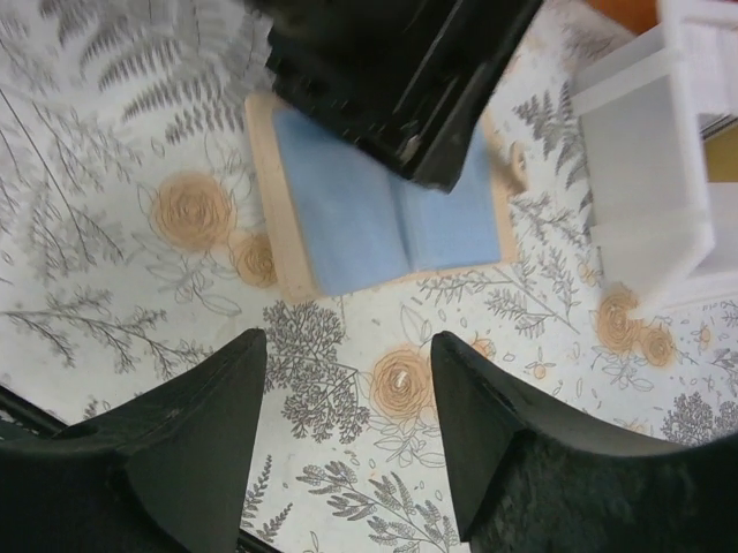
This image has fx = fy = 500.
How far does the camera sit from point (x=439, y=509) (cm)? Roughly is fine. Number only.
29
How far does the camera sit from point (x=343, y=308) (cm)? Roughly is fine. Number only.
28
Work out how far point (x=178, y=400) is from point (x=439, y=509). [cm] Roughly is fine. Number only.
24
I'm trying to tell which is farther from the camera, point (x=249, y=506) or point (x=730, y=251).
point (x=730, y=251)
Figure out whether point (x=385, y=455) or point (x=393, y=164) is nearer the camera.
point (x=393, y=164)
